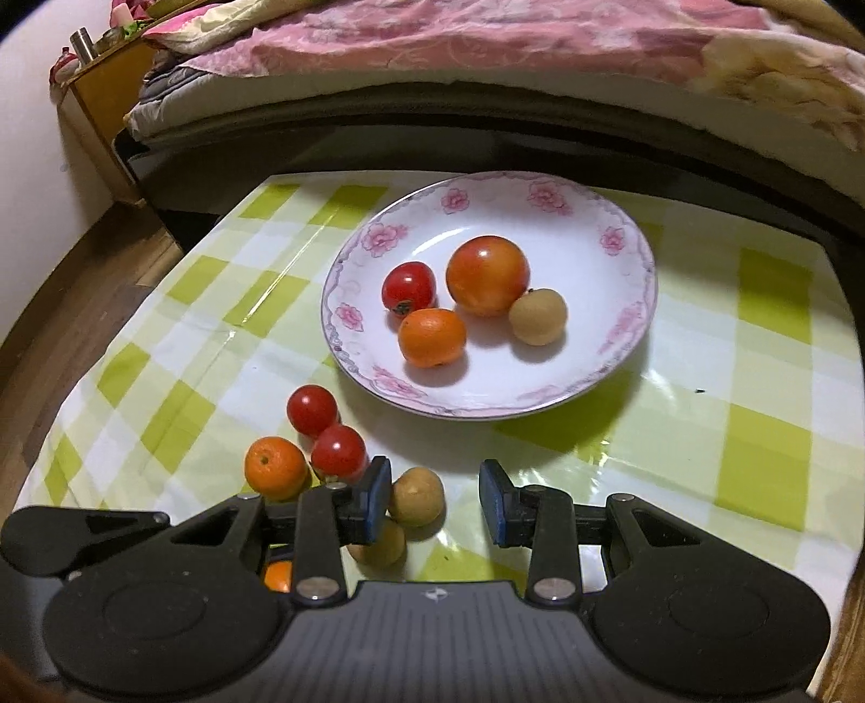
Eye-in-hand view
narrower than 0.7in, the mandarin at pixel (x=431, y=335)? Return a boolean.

false

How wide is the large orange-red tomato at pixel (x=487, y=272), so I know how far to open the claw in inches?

1.6in

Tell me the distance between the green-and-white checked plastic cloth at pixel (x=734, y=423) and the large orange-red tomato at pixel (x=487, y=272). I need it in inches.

5.8in

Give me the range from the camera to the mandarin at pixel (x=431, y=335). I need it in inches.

7.5in

